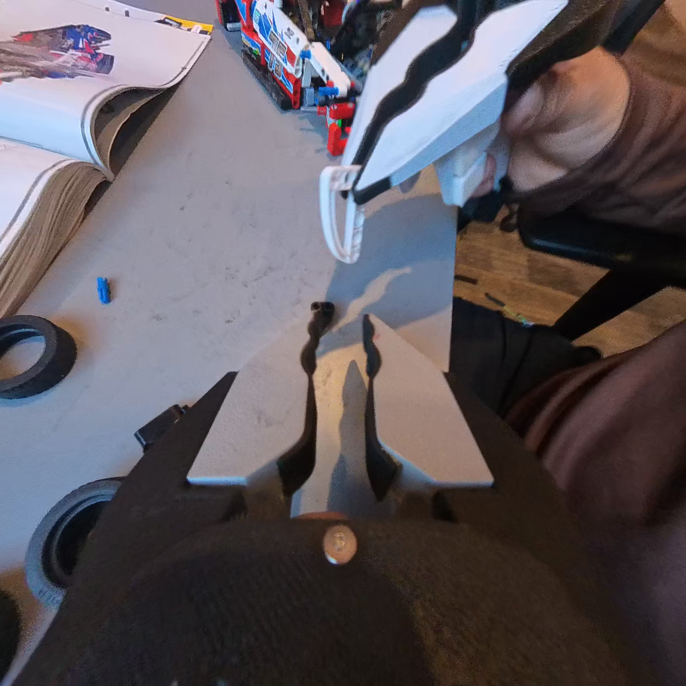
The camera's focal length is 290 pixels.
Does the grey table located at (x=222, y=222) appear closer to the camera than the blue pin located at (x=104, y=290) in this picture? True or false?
False.
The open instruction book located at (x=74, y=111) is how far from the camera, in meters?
0.187 m.
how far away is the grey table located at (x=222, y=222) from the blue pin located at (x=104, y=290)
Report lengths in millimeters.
89 mm.
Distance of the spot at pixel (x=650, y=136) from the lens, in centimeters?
18.4 cm.
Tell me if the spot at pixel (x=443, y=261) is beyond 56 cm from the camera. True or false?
False.
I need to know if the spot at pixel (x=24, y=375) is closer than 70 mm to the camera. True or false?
False.
